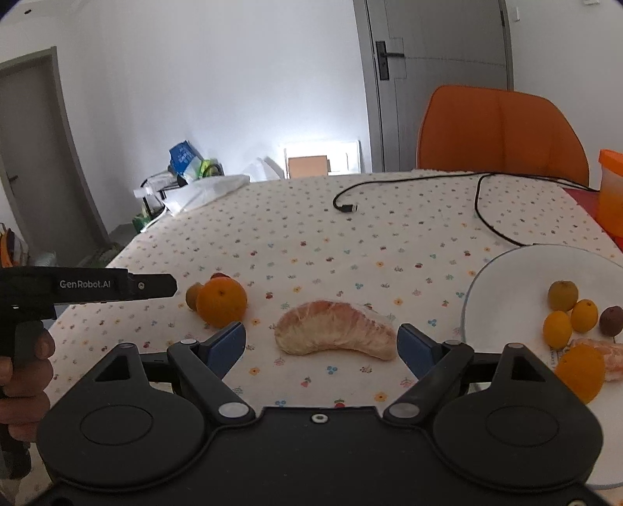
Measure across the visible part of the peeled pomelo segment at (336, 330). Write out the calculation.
Actual span: about 3.6 cm
Edges: (335, 350), (338, 301)
Span in the image = sqrt((338 - 335)^2 + (350 - 301)^2) = 49 px
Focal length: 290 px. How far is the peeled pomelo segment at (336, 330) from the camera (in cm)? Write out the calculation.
Distance = focal length * actual span / span in the image = 290 * 3.6 / 49 = 21.3 cm
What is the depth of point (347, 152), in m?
1.656
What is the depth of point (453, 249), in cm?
28.0
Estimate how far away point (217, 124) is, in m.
1.702
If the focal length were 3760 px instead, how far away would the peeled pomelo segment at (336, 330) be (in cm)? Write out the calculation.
Distance = focal length * actual span / span in the image = 3760 * 3.6 / 49 = 276.2 cm
